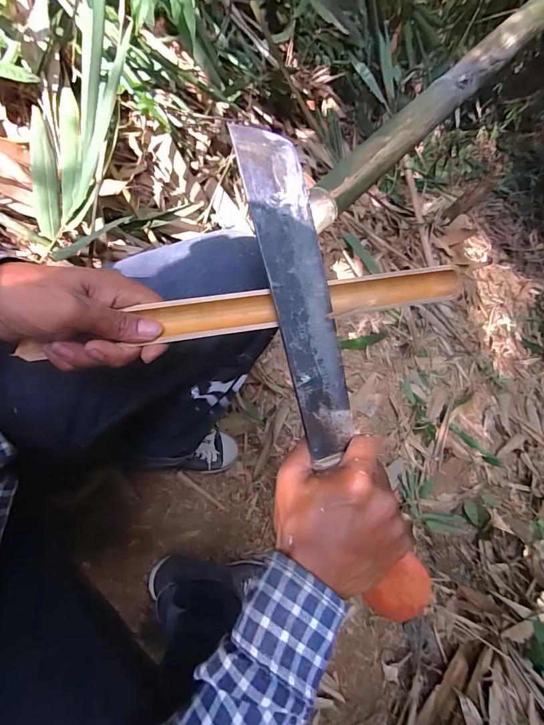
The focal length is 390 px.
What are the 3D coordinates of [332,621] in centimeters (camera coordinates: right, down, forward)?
(4.0, 17.0, 25.3)

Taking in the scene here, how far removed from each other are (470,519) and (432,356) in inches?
27.80

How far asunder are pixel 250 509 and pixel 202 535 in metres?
0.116

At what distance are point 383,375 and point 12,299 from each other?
112.8 centimetres

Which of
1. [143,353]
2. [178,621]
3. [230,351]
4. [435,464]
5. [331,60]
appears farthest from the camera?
[331,60]

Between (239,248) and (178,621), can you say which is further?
(178,621)

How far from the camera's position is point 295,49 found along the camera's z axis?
1.541m

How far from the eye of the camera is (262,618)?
9.65 inches

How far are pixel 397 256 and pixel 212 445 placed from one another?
1079 millimetres

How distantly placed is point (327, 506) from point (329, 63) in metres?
1.854

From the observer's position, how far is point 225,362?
422 mm

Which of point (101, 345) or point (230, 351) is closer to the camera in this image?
point (101, 345)

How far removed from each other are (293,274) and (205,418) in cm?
34.1

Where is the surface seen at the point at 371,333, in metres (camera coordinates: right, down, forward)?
(0.331, -0.097, 1.292)

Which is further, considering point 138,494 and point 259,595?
point 138,494

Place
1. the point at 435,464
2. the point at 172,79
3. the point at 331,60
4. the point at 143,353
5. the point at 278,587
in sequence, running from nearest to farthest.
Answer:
the point at 278,587 < the point at 143,353 < the point at 172,79 < the point at 435,464 < the point at 331,60

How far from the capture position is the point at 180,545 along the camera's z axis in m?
0.702

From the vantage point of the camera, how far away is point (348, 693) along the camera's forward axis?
70.1 cm

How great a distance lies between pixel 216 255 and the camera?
373 mm

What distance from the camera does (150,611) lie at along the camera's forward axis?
627 millimetres

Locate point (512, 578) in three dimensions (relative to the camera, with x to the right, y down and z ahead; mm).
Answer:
(636, 571, 1021)

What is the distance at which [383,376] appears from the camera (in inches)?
48.71

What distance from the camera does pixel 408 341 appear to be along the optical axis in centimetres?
148.0
